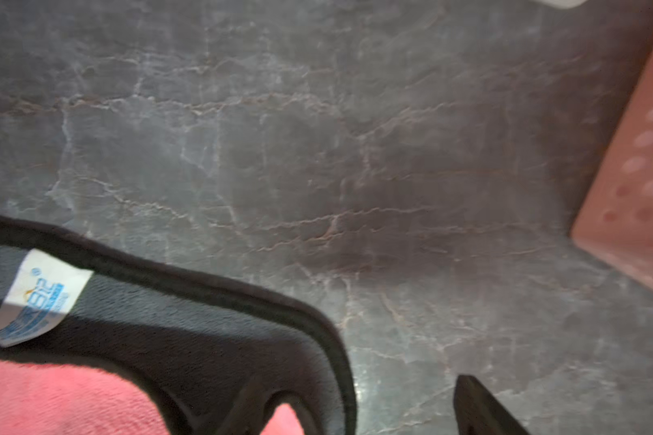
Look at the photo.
Estimate how far the pink dishcloth sits to the left or right of the gripper tips. Answer in cm. Use signs: + is right.
=> -14.7
Tell me whether the pink dishcloth is above or below the gripper axis in the wrist view, and how far. Answer in cm. Count up as positive.
=> -5.1
What forward distance along the approach axis separates the fingertips from the pink dishcloth, in cm?
=> 2.0
